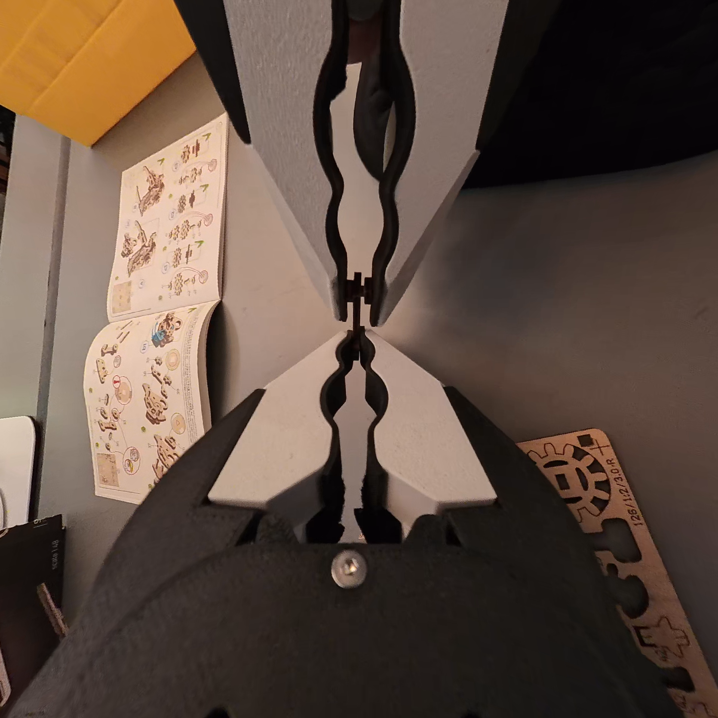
<question>Guess how far the surface at column 439, row 472 is from the lens. Answer in centimetres. A rough figure will do. Reply in plain English.</question>
<answer>The camera's distance to the surface at column 439, row 472 comes out to 7 centimetres.</answer>
<question>Depth reading at the surface at column 310, row 316? Answer in centimetres. A rough figure will do. Reply in plain English.</question>
<answer>The distance between the lens and the surface at column 310, row 316 is 19 centimetres.</answer>
<question>Are the camera and the surface at column 125, row 615 less than 9 centimetres apart?</question>
<answer>Yes.</answer>
<question>For this image, is the camera closer to the surface at column 531, row 354 or not, when compared with the surface at column 3, row 601?</question>
<answer>Yes.</answer>
<question>What's the spatial distance between the surface at column 439, row 472 and the surface at column 125, row 615? Answer in centimetres. A rough figure will do. Reply in plain English.</question>
<answer>The surface at column 439, row 472 and the surface at column 125, row 615 are 6 centimetres apart.</answer>
